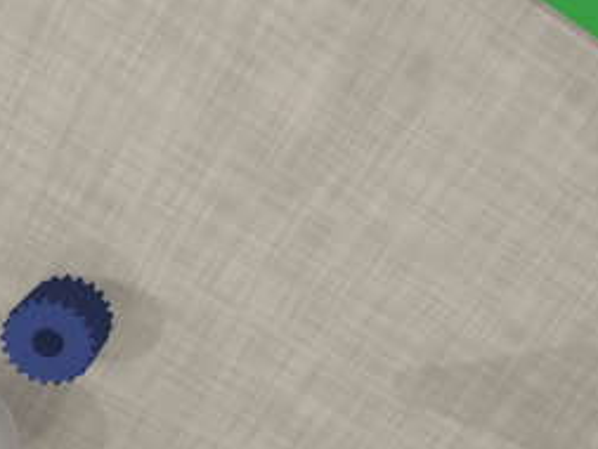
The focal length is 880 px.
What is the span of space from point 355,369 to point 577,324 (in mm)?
64

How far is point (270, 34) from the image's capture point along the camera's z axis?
226mm

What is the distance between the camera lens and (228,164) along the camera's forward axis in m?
0.23

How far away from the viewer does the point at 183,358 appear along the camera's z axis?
25.0 centimetres

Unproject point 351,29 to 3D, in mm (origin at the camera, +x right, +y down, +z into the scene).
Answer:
(13, -49, 224)

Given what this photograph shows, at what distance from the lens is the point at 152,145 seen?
235mm

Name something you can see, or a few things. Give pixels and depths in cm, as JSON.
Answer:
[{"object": "gear", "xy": [60, 313], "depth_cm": 22.7}]

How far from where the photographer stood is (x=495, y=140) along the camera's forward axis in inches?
9.05

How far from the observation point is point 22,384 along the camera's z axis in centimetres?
25.5

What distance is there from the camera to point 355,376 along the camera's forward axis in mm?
250

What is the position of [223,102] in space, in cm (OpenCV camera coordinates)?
(-1.9, -3.1, 23.1)

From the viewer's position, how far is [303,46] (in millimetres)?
226
